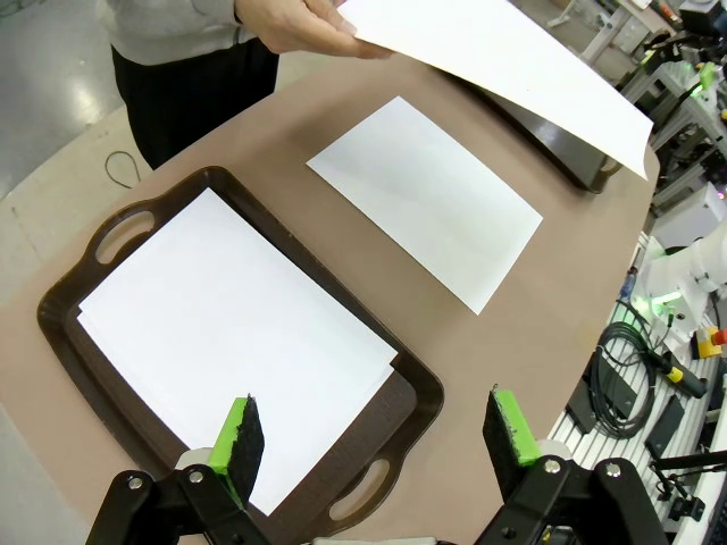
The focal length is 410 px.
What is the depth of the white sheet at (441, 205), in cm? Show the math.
Physical size ≈ 29.6 cm
Edge pixels: (353, 127), (510, 266)
Size in the image = √((510 − 353)² + (266 − 127)²) = 210 px
Distance = focal length × physical size / size in the image = 410 × 29.6 / 210 = 57.8 cm
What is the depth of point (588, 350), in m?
0.53
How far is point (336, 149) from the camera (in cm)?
54.1
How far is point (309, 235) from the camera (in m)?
0.49
